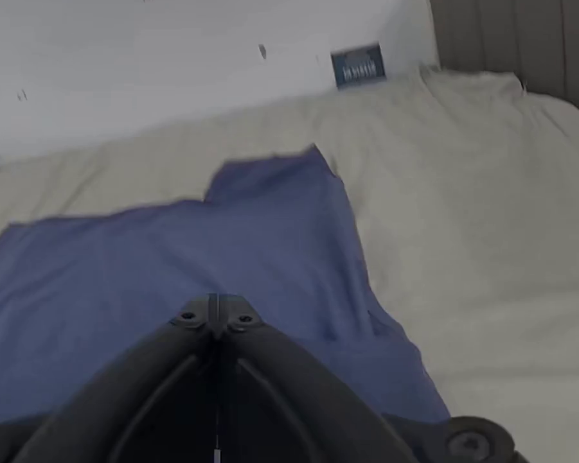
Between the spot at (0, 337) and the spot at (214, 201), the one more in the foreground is the spot at (0, 337).
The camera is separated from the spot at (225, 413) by ninety-eight millimetres.
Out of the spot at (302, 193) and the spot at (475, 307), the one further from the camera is the spot at (302, 193).
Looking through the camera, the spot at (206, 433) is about ninety-six millimetres away.
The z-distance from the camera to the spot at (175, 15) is one thousand eleven millimetres.
